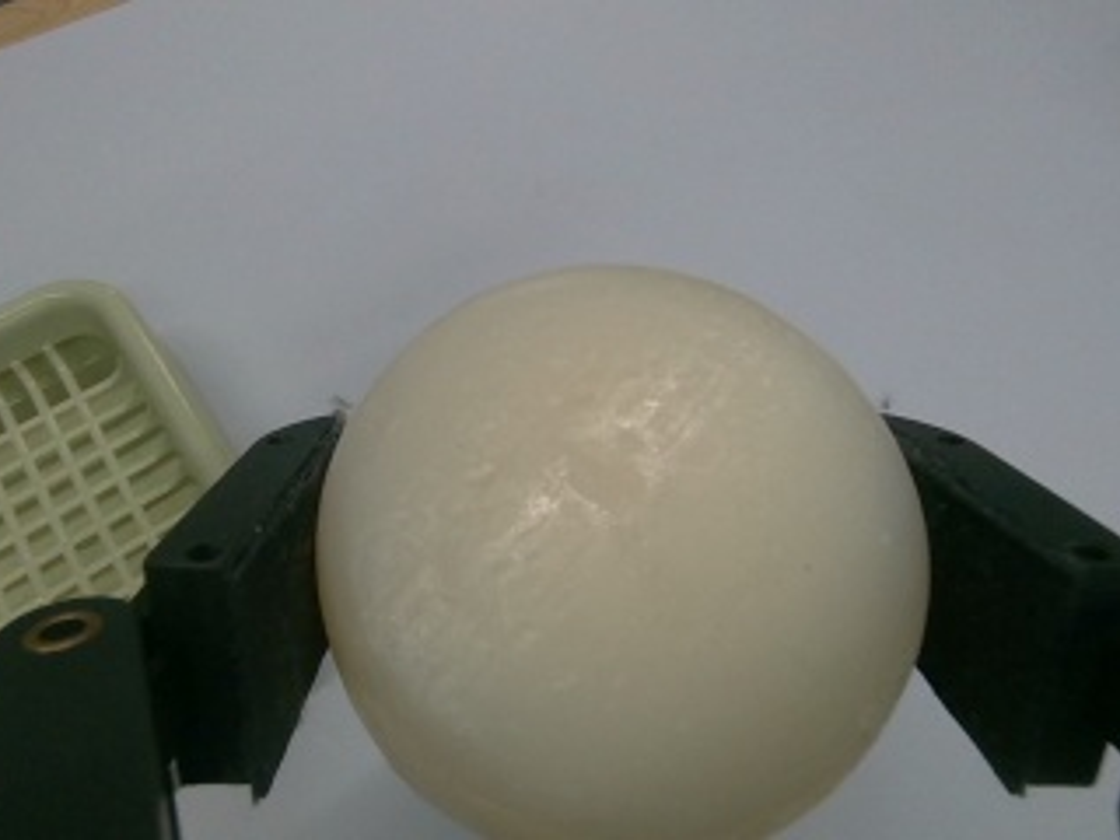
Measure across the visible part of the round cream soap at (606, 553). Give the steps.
True size ≈ 6.1 cm
Endpoints: (320, 553), (925, 553)
Size in pixels = 925 − 320 = 605 px
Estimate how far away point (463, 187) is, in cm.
26.3
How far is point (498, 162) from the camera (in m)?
0.27
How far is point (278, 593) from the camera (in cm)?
7.4
